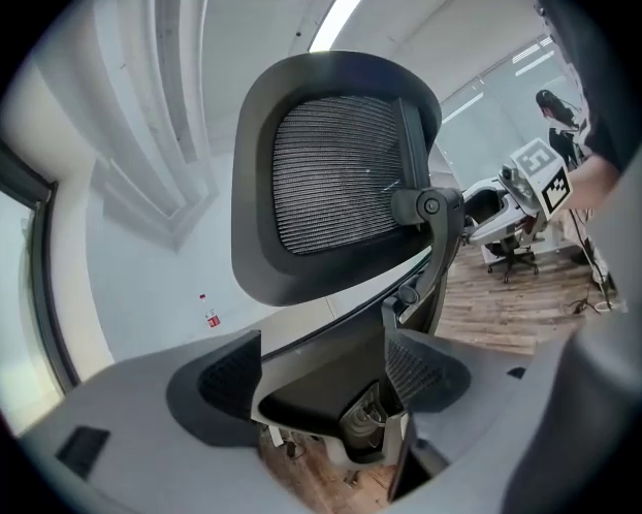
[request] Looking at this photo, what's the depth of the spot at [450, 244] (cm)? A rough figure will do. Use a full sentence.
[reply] The spot at [450, 244] lies at roughly 11 cm from the camera.
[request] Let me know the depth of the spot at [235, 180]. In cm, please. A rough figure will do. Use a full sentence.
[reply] The spot at [235, 180] appears at a camera distance of 11 cm.
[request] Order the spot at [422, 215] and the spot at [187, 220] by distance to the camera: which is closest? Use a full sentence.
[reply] The nearer to the camera, of the spot at [422, 215] and the spot at [187, 220], is the spot at [422, 215].
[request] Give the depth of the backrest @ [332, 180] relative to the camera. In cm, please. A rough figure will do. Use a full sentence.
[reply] The distance between the camera and the backrest @ [332, 180] comes out to 12 cm.
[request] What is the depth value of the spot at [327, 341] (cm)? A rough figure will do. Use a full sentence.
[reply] The distance from the camera to the spot at [327, 341] is 14 cm.
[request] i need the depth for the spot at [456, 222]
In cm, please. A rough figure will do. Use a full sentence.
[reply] The camera sees the spot at [456, 222] at a depth of 11 cm.
